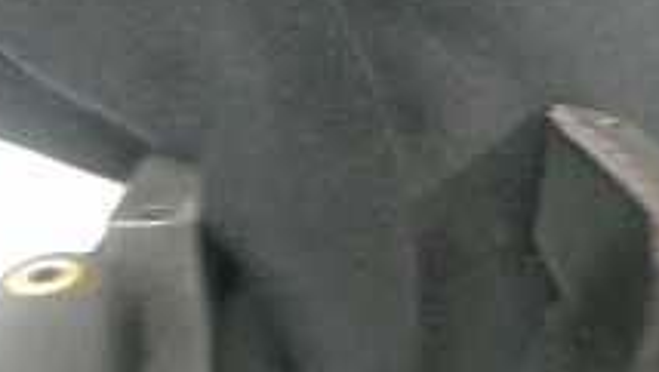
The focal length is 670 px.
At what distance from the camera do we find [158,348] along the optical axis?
0.246ft

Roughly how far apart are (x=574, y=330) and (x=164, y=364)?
5.9 cm

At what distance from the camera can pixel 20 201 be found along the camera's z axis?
101mm

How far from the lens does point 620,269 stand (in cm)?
7.5

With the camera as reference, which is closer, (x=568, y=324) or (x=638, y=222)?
(x=638, y=222)

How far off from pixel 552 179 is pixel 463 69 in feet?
0.066

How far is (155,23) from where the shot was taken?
3.26 inches

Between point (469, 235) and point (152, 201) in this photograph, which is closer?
point (152, 201)

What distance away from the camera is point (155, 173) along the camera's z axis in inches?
3.31

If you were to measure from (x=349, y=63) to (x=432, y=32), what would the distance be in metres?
0.014

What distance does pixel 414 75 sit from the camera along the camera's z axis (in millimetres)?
94

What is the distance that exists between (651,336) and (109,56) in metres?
0.071

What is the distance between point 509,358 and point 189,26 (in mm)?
64

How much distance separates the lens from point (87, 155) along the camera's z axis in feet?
0.312

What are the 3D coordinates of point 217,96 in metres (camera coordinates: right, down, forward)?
(-0.014, -0.011, 0.084)

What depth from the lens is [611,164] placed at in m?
0.079

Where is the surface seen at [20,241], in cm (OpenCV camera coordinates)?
(-4.6, 0.8, 10.2)

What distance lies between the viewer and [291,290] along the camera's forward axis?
84 mm

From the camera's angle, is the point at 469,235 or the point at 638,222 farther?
the point at 469,235

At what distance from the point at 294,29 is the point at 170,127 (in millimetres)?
20

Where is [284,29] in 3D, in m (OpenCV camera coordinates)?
(-0.005, -0.019, 0.083)
